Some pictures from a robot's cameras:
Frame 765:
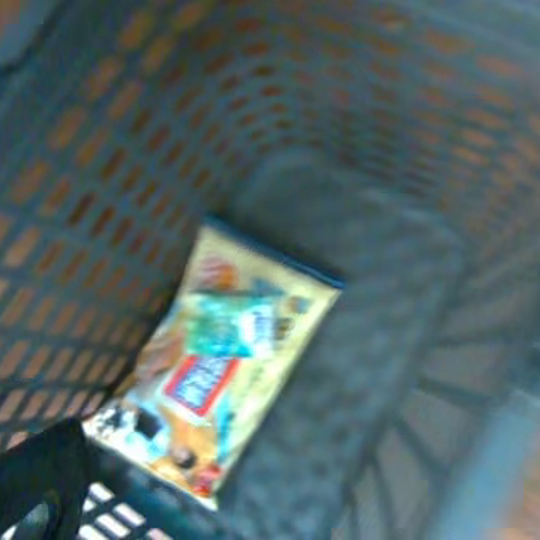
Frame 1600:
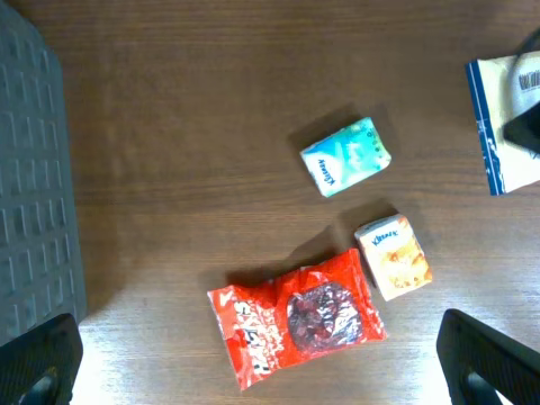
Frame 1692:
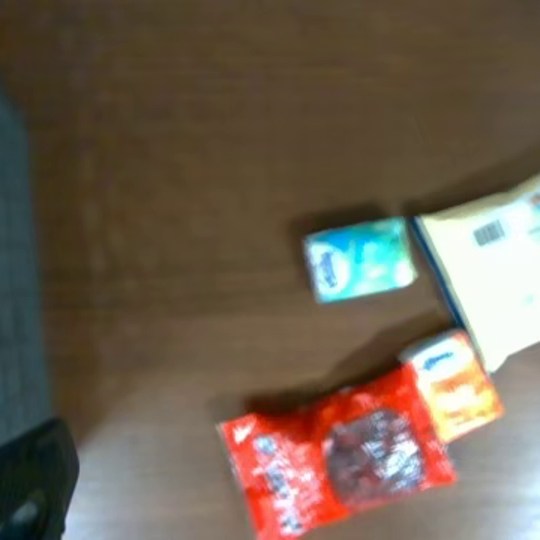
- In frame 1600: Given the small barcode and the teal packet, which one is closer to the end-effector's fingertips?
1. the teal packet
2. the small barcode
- 1
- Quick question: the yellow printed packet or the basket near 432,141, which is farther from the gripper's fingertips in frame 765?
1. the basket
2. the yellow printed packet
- 2
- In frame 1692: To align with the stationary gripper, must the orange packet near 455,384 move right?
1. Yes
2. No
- 2
